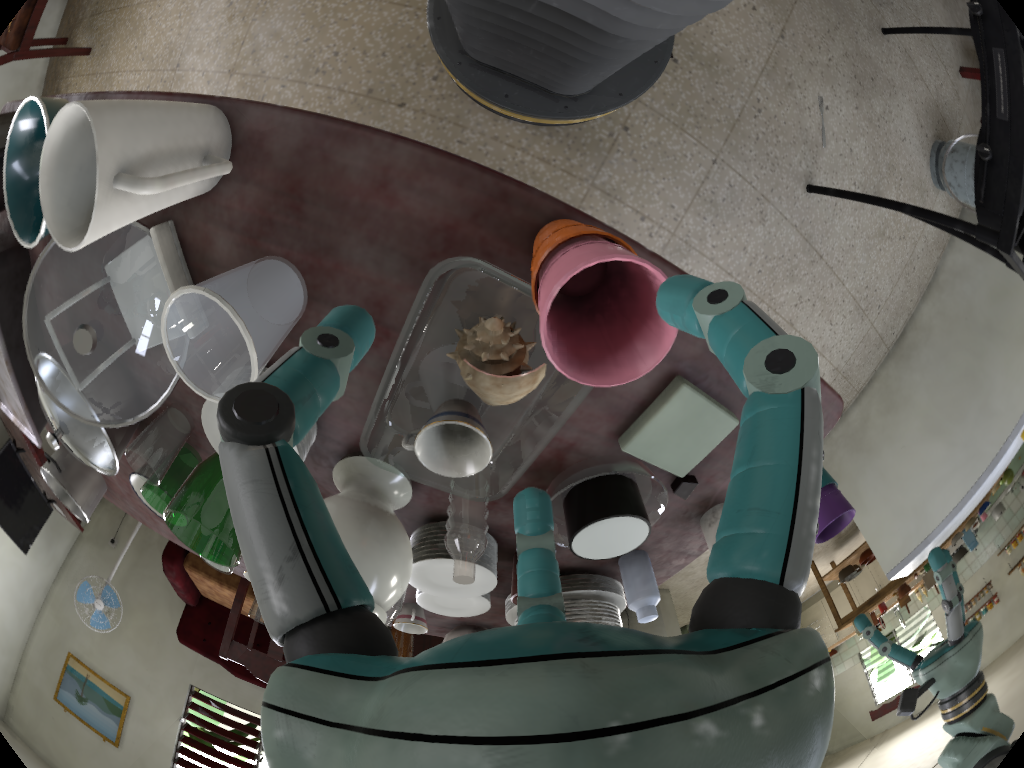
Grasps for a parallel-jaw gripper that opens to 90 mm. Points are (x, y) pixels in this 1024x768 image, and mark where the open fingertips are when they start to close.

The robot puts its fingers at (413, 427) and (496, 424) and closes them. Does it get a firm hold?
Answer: Yes

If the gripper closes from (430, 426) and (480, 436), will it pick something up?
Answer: No

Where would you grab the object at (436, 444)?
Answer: [[414, 425], [497, 437]]

